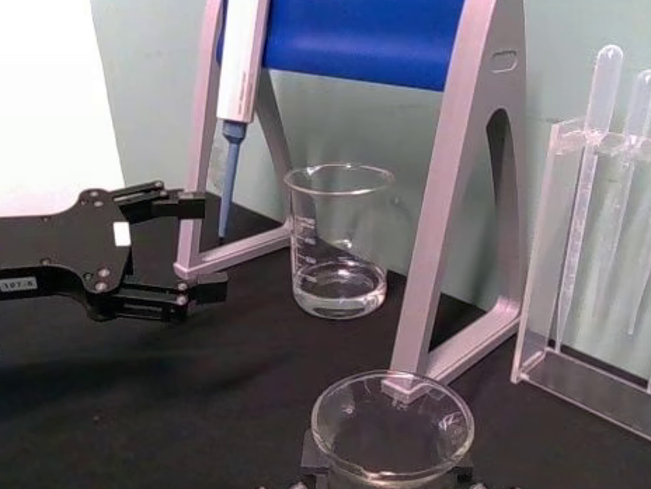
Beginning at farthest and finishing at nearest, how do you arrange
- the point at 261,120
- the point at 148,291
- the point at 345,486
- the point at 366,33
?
1. the point at 261,120
2. the point at 366,33
3. the point at 148,291
4. the point at 345,486

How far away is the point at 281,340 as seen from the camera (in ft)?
1.497

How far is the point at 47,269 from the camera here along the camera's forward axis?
0.307 m

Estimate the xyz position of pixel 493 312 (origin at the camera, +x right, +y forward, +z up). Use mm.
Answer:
(142, 457, -58)

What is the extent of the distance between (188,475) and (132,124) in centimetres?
78.3

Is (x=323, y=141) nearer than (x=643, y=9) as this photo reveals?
No

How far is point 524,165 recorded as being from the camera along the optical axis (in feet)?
1.267

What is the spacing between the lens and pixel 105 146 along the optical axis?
1055 mm

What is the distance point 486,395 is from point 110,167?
0.898 metres

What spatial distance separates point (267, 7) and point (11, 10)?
2.146 ft

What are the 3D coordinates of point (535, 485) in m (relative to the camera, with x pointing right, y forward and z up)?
(0.122, 0.306, -0.140)

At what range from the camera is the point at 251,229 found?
2.262ft

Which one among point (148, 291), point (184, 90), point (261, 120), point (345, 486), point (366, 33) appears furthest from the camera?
point (184, 90)

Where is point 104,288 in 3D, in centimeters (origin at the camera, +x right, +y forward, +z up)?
(-11.8, 30.2, -2.4)

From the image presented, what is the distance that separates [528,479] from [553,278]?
0.141 metres

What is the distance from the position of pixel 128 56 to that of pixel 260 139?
1.192 ft

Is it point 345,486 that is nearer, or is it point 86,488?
point 345,486

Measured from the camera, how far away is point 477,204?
47.5 centimetres

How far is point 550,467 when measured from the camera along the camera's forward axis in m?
0.319

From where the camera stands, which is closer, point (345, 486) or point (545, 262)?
point (345, 486)

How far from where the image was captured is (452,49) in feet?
1.072

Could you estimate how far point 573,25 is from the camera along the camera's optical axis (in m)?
0.374

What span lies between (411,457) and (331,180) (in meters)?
0.377
